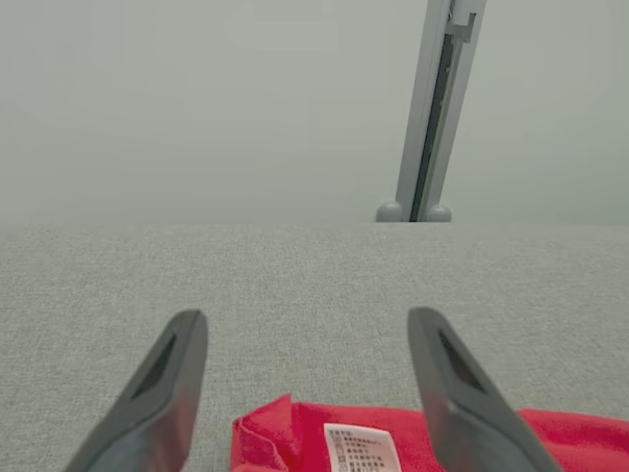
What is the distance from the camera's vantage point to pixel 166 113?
704 mm

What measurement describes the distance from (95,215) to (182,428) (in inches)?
29.43

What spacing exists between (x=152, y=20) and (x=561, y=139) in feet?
1.934

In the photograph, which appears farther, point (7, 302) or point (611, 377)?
point (7, 302)

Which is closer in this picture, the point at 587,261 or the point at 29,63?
the point at 587,261

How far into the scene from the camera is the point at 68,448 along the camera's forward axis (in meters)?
0.220

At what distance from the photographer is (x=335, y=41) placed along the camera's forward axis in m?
0.684

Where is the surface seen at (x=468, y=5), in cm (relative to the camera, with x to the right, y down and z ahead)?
(19.7, -29.3, 67.2)

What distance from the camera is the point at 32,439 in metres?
0.224

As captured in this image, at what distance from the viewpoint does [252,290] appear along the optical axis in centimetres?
34.1

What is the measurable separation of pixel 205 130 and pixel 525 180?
48.6 centimetres

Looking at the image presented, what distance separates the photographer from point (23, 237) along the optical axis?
412mm

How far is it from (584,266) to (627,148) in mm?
492

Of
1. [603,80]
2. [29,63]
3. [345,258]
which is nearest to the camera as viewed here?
[345,258]

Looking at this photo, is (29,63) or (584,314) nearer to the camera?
(584,314)

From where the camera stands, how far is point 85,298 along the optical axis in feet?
1.066

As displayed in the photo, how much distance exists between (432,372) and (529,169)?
2.532 ft

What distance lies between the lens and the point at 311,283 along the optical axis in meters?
0.348

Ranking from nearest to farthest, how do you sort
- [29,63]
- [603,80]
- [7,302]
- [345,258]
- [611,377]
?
[611,377] < [7,302] < [345,258] < [29,63] < [603,80]

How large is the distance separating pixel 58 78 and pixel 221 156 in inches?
8.85

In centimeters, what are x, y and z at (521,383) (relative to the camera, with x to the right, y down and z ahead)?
(11.2, 8.0, 26.6)

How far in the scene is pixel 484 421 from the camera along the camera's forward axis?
7.3cm

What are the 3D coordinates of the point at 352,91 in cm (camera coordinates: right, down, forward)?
(5.3, -19.7, 71.6)
